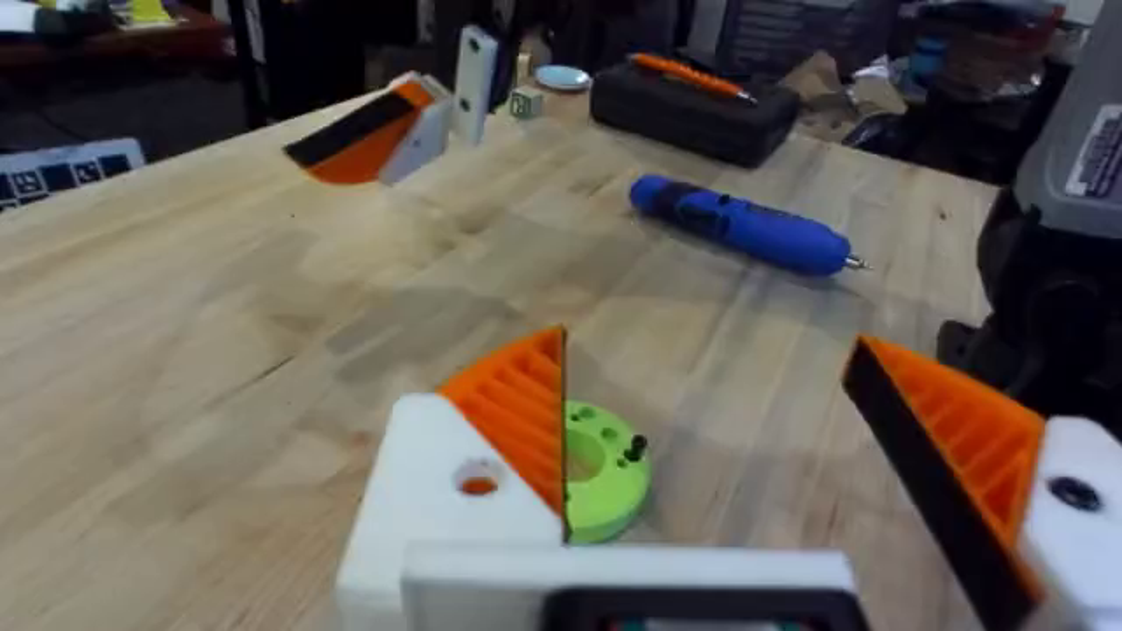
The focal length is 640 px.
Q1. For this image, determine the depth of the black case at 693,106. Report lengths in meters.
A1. 0.748 m

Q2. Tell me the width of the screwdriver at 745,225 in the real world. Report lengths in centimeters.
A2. 4.7 cm

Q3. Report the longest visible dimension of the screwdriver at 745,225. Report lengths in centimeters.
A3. 22.7 cm

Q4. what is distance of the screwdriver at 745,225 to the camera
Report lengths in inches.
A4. 22.5 in

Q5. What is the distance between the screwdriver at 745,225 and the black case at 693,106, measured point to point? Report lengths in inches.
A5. 9.5 in

